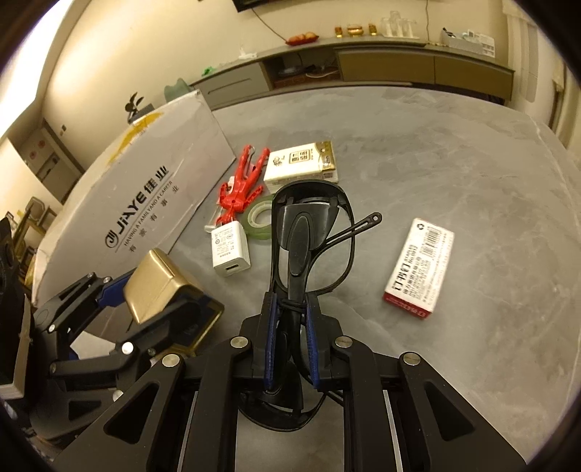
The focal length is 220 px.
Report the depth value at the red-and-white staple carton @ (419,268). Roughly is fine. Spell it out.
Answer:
fourteen centimetres
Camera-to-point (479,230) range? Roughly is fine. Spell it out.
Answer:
fifteen centimetres
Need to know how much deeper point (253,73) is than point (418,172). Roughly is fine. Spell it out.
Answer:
ninety-eight centimetres
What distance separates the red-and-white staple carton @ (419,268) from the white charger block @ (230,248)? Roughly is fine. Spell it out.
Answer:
fifteen centimetres
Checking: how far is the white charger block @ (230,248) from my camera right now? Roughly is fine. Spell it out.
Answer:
nineteen centimetres
